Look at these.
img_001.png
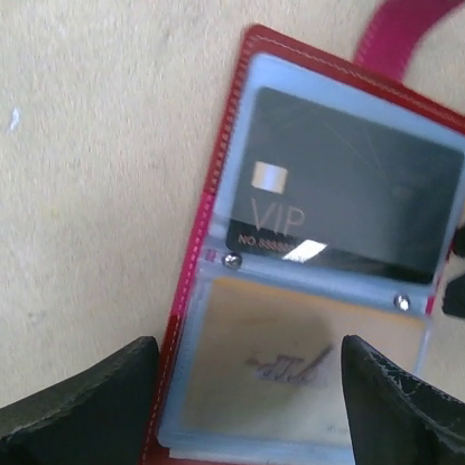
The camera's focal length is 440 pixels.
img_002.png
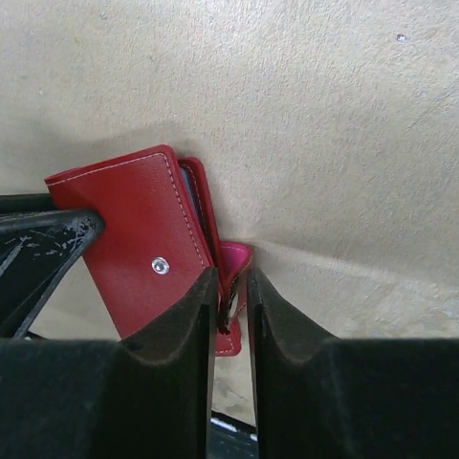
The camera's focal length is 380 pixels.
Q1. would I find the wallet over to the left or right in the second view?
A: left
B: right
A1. A

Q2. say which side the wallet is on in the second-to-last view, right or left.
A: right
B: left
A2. A

